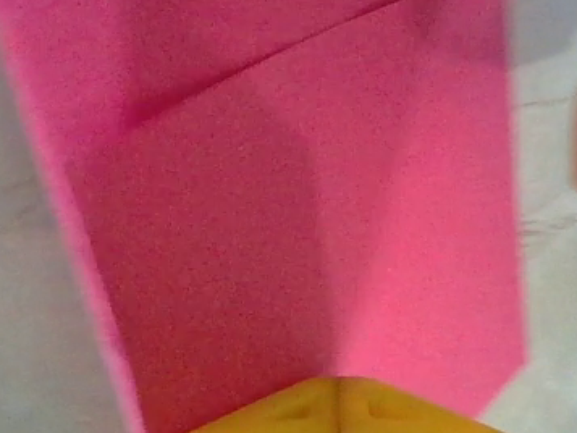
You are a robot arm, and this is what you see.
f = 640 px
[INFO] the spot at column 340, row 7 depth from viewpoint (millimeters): 87
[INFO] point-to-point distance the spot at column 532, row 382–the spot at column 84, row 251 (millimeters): 130
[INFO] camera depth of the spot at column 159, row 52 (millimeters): 71
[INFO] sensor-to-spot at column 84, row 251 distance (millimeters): 72
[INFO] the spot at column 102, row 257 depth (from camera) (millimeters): 72
